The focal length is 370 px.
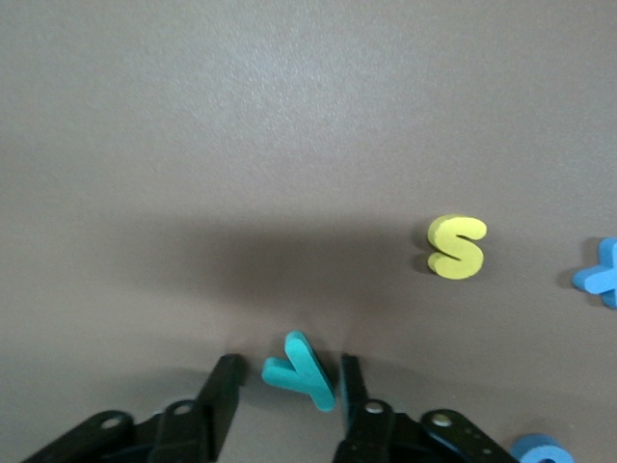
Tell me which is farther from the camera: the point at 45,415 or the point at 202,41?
the point at 45,415

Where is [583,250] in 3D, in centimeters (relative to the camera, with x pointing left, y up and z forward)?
(-10.9, -0.6, 14.9)

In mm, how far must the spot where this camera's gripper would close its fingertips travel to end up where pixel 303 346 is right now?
26

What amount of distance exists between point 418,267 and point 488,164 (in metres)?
0.048

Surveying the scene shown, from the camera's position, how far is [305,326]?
0.153 m

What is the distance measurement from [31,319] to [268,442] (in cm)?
11.1

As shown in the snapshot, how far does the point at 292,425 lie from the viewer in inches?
6.34

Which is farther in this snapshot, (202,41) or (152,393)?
(152,393)

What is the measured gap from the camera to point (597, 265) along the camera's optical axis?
14.9cm

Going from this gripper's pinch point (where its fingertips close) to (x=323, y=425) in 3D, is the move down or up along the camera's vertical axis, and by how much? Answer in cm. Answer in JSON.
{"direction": "down", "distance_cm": 2.0}

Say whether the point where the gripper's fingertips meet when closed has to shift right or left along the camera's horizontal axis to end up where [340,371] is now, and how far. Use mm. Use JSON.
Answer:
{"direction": "right", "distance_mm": 22}

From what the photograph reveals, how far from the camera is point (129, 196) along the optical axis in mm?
143

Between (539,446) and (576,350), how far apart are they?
0.044 meters

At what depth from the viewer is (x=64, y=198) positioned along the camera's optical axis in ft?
0.470

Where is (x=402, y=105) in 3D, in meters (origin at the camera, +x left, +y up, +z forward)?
(-0.034, 0.048, 0.138)

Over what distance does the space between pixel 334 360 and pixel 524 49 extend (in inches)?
5.50

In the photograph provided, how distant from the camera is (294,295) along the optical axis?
0.494 ft

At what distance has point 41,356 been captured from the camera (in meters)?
0.154

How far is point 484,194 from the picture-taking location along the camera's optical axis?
14.4 cm

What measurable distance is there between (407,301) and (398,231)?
0.029 m

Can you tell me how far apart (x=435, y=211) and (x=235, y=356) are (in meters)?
0.100

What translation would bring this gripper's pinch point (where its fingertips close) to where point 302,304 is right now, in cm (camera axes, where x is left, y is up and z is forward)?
(-0.7, 3.4, -1.3)

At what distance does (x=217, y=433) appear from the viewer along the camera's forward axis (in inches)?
5.15

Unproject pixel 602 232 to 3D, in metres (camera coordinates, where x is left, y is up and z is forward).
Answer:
(-0.116, 0.001, 0.148)
